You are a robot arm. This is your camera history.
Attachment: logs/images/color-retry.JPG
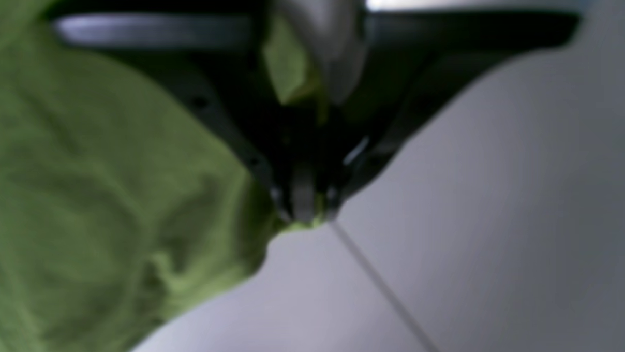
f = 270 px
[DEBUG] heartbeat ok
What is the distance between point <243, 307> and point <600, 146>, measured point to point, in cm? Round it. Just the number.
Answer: 18
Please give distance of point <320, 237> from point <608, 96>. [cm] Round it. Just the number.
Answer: 14
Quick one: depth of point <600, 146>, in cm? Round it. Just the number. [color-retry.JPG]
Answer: 12
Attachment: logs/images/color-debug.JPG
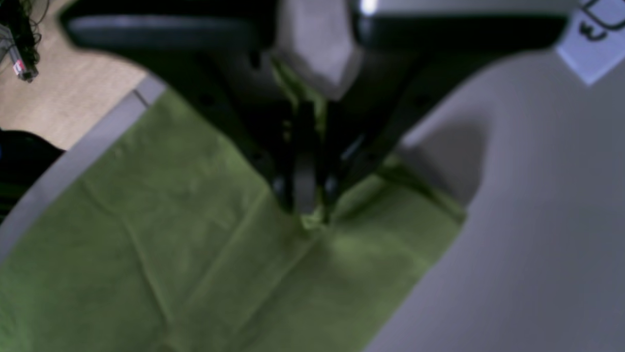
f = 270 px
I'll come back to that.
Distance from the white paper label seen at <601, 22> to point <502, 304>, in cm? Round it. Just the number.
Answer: 14
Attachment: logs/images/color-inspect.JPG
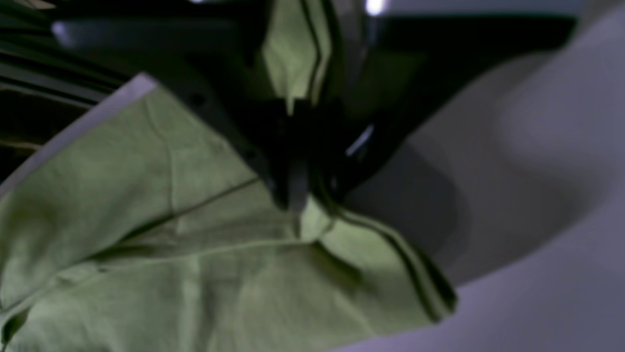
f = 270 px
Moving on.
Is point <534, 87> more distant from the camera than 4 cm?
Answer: Yes.
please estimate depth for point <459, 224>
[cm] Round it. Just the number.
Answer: 10
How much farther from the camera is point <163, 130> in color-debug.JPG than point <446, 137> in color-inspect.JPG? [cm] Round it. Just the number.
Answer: 5
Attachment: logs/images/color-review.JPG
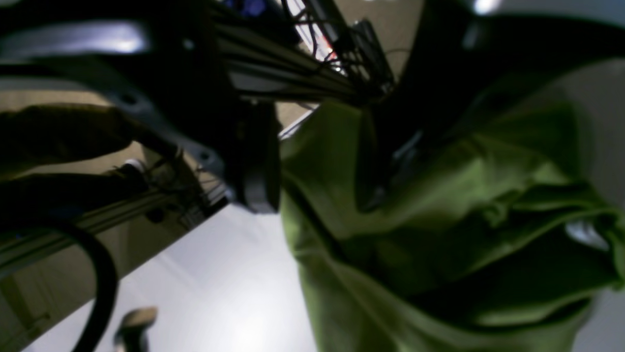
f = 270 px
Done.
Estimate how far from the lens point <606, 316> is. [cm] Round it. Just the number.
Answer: 19
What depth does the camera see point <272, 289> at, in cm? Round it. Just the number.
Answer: 27
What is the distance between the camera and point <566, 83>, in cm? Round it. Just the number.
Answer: 17
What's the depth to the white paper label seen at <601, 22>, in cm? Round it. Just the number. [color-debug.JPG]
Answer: 12
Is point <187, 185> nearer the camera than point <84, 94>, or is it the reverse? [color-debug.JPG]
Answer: point <187, 185>
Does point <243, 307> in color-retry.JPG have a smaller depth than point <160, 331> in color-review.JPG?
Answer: Yes.
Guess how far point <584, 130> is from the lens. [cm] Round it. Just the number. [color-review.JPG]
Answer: 17
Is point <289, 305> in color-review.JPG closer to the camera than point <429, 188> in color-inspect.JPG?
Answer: No.
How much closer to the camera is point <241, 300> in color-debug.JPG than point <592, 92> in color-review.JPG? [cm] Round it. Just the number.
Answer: 3
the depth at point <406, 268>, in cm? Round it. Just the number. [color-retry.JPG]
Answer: 13
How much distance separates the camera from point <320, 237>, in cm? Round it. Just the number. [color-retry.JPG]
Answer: 13
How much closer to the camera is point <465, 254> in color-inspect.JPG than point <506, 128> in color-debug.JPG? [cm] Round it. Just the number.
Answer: 2
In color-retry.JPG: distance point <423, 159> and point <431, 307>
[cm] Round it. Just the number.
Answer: 7
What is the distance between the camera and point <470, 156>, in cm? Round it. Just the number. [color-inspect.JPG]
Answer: 11
